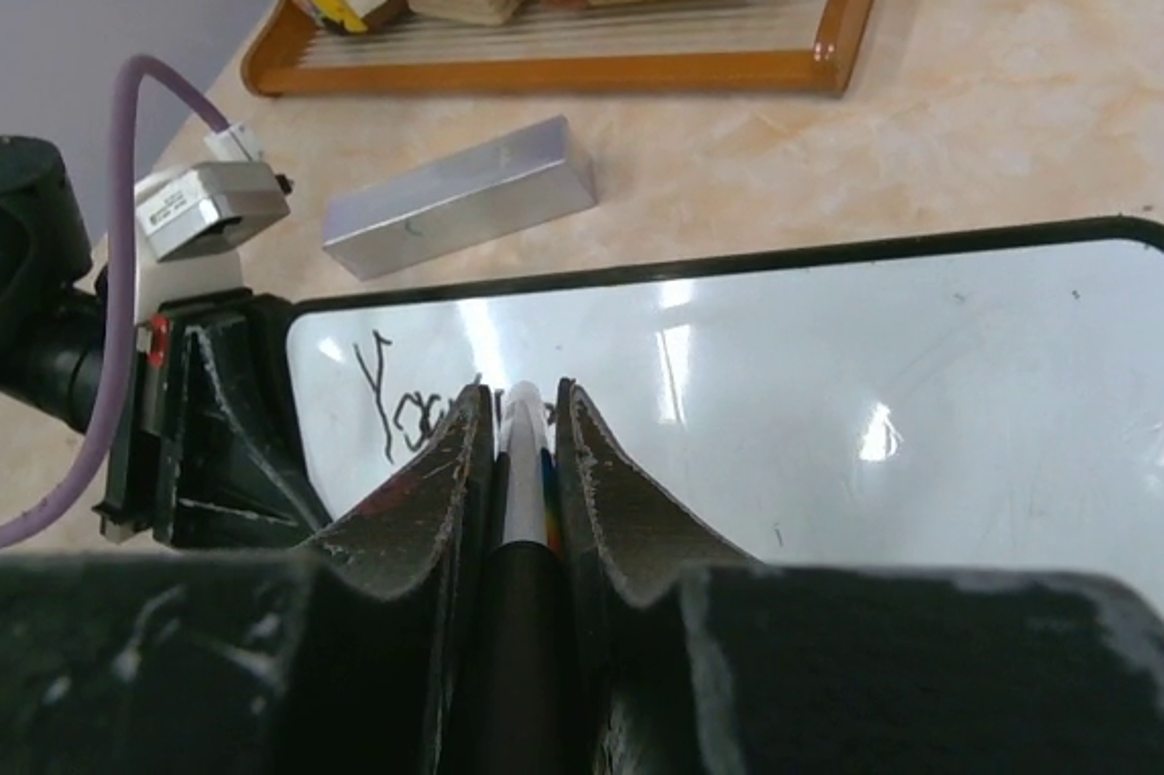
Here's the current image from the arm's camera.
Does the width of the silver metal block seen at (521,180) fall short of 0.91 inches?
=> no
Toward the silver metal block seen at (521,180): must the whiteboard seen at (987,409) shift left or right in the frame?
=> left
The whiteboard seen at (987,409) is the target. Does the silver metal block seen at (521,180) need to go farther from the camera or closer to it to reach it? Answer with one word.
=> closer
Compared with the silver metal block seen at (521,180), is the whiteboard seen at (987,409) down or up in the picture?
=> down
